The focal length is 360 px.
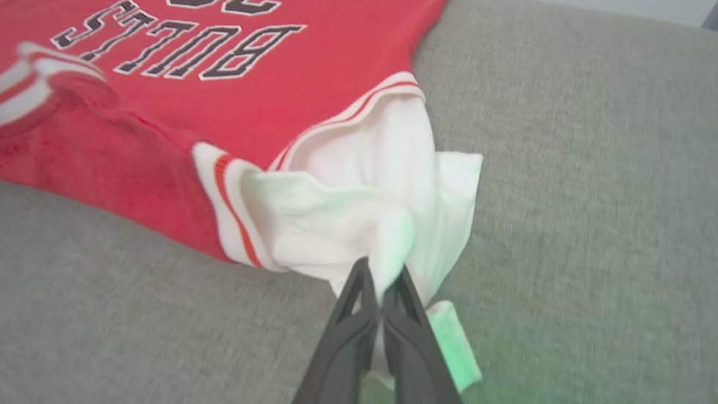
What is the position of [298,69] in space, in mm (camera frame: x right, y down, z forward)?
(-35, -76, 209)

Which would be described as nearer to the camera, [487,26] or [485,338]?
[485,338]

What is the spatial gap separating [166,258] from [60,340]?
0.054 m

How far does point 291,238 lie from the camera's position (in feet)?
0.438

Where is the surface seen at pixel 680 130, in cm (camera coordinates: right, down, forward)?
(16.7, -3.7, 17.6)

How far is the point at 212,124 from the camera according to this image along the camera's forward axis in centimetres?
18.8

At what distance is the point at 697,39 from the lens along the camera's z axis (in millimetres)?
215

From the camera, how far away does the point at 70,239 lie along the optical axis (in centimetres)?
17.5

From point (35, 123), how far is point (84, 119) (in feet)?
0.101

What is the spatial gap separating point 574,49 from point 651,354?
17.7 centimetres

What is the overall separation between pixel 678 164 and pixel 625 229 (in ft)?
0.174

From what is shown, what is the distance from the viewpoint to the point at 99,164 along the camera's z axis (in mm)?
177

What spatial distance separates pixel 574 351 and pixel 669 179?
10.0 cm

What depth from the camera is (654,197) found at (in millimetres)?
156

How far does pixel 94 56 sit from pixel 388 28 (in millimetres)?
191

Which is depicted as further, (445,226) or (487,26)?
(487,26)

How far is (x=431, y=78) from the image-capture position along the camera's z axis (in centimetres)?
20.7

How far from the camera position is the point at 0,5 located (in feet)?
0.954

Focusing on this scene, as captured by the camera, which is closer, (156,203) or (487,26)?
(156,203)

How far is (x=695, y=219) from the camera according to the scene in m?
0.149

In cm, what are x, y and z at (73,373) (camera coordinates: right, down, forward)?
(-11.7, 7.0, 14.6)
